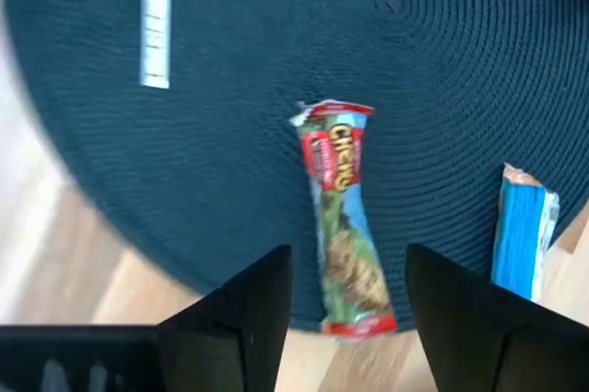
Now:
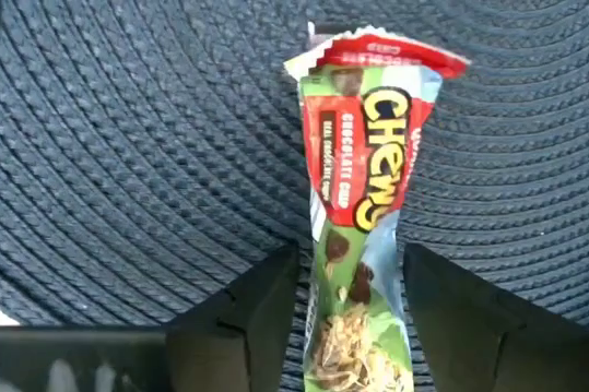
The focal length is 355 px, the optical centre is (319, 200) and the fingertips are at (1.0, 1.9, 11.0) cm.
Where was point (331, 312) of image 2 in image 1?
[330, 237]
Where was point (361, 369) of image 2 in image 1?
[352, 269]
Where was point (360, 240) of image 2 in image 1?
[339, 197]
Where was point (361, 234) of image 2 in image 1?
[339, 194]
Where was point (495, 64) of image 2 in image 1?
[394, 109]
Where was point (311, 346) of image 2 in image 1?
[325, 260]
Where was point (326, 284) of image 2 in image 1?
[325, 222]
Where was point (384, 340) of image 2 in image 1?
[361, 252]
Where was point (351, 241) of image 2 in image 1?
[335, 198]
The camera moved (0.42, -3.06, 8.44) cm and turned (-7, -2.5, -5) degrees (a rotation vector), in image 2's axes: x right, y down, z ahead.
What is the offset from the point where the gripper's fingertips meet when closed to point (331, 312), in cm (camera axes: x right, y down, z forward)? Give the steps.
In image 1: (330, 237)
Lens distortion: small
Without the rotation = (330, 237) rotated by (7, 2.5, 5) degrees = (344, 195)
Parallax in y = 195 - 312 = -117 px
Pixels from centre = 195 - 200 = -5 px
Depth = (focal length * move down - pixels from centre * move ahead) / parallax = (355 * (-3.06) - (-5) * 8.44) / (-117) = (-1086.3 - (-42.2)) / (-117) = -1044.1 / (-117) = 8.9 cm
Right of the camera = (x - centre x) * depth / focal length = (331 - 319) * 8.9 / 355 = 0.3 cm
Down from the camera = (y - centre y) * depth / focal length = (312 - 200) * 8.9 / 355 = 2.8 cm
Offset = (right, down, depth) - fingertips = (0.3, 2.8, 8.9) - (1.0, 1.9, 11.0) = (-0.7, 0.9, -2.1) cm
If I closed now, would that point be between the fingertips? yes
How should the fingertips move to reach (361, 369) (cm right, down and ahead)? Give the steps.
In image 1: (352, 269)
Lens distortion: small
Without the rotation = (352, 269) rotated by (7, 2.5, 5) degrees = (363, 228)
Parallax in y = 228 - 369 = -141 px
Pixels from centre = 228 - 200 = 28 px
Depth = (focal length * move down - pixels from centre * move ahead) / parallax = (355 * (-3.06) - 28 * 8.44) / (-141) = (-1086.3 - 236.32) / (-141) = -1322.62 / (-141) = 9.4 cm
Right of the camera = (x - centre x) * depth / focal length = (361 - 319) * 9.4 / 355 = 1.1 cm
Down from the camera = (y - centre y) * depth / focal length = (369 - 200) * 9.4 / 355 = 4.5 cm
Offset = (right, down, depth) - fingertips = (1.1, 4.5, 9.4) - (1.0, 1.9, 11.0) = (0.1, 2.6, -1.6) cm
If I closed now, would that point be between the fingertips? no
